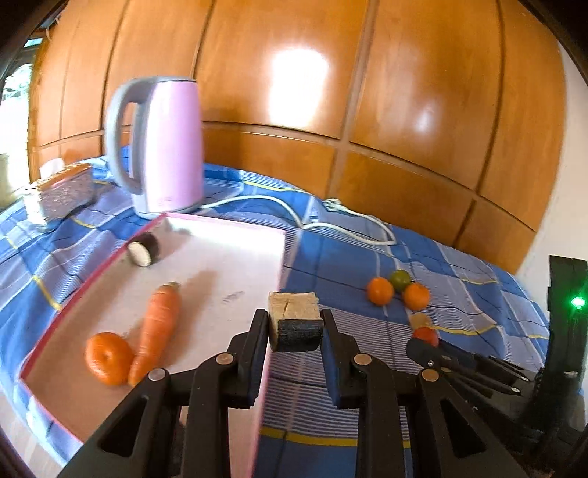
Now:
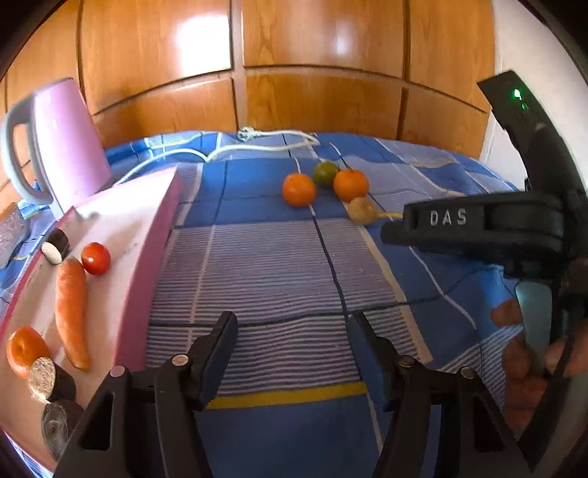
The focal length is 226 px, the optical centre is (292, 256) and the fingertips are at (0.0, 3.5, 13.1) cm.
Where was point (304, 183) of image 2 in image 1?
[386, 287]
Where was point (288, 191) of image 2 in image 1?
[373, 291]
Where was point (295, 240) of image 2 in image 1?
[370, 336]
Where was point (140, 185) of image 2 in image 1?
[247, 233]
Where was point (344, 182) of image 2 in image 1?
[414, 294]
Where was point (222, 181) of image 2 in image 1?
[316, 255]
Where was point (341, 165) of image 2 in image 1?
[410, 271]
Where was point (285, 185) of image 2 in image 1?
[371, 285]
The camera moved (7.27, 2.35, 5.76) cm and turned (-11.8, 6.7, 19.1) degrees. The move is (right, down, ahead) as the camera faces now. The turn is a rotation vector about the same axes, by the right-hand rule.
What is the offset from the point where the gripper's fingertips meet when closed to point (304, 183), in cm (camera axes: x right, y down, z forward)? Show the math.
Same point in image 1: (386, 287)
Lens distortion: too large to triangulate
Depth: about 21.6 cm
Right of the camera: about 1.2 cm
Down from the camera: about -7.2 cm
From the fingertips = (right, down, depth) - fingertips = (1.2, -7.2, 21.6) - (0.0, 3.5, 13.1) = (1.2, -10.7, 8.5) cm
Is that point where the fingertips would close? no
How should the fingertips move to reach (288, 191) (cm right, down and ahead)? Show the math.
Same point in image 1: (373, 291)
Lens distortion: too large to triangulate
Depth: about 21.6 cm
Right of the camera: about -0.4 cm
Down from the camera: about -6.4 cm
From the fingertips = (right, down, depth) - fingertips = (-0.4, -6.4, 21.6) - (0.0, 3.5, 13.1) = (-0.4, -9.9, 8.5) cm
Is that point where the fingertips would close? no
